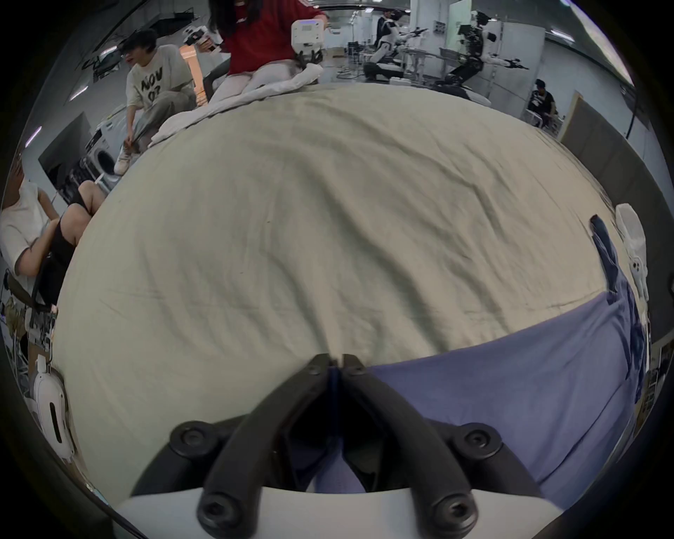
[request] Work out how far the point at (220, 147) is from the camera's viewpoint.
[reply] It's roughly 27.3 cm from the lens.
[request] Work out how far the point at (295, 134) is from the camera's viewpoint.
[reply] About 26.1 cm from the camera.
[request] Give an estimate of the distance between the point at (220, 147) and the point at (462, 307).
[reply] Around 41.7 cm.
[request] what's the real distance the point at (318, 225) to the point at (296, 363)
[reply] The distance is about 10.9 cm.
